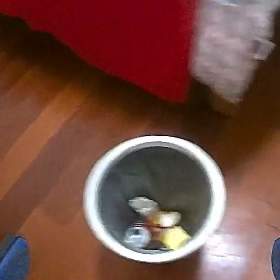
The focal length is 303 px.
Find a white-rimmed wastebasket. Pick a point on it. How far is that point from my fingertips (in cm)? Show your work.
Where the fingertips would meet: pixel (148, 227), depth ≈ 13.1 cm
White-rimmed wastebasket: pixel (155, 198), depth ≈ 71.4 cm
Ahead = object depth - fingertip depth = 71.4 - 13.1 = 58.3 cm
Right of the fingertips ≈ 1.5 cm
Down from the fingertips ≈ 8.3 cm
Straight-line distance = √(ahead² + right² + down²) = √(58.3² + 1.5² + 8.3²) = 58.9 cm
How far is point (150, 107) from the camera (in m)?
0.97
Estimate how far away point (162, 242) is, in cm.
70.2
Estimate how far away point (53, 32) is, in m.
0.97
